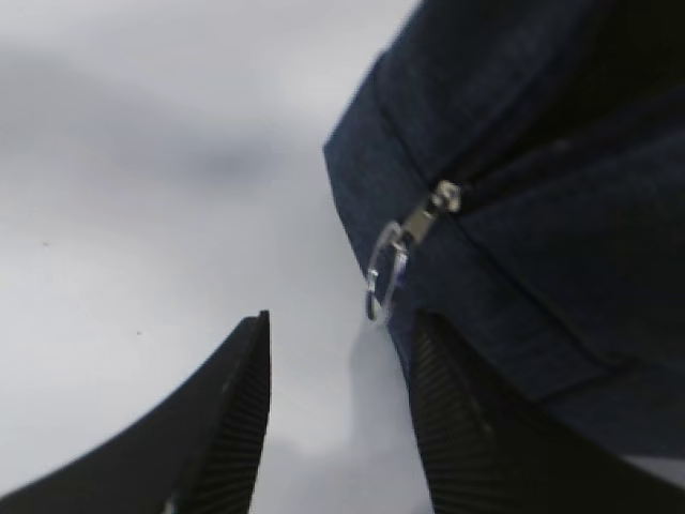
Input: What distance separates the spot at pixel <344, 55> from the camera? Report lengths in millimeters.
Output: 297 millimeters
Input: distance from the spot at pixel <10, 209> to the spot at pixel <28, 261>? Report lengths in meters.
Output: 0.025 meters
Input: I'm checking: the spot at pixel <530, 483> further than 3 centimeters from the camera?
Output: Yes
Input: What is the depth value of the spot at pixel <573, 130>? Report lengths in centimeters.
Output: 10.0 centimeters
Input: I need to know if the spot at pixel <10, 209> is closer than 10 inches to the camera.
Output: Yes
